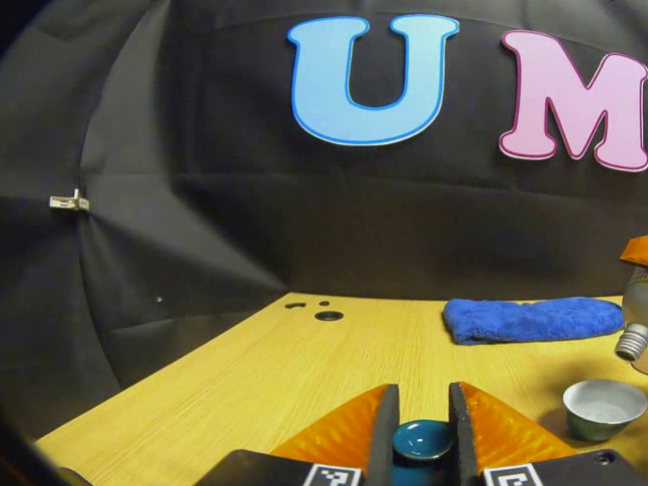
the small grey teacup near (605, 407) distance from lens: 17.2 centimeters
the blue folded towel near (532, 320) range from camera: 43.7 centimeters
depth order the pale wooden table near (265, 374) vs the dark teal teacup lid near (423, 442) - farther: The pale wooden table
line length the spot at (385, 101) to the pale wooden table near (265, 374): 54.3 centimeters
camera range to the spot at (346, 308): 65.7 centimeters
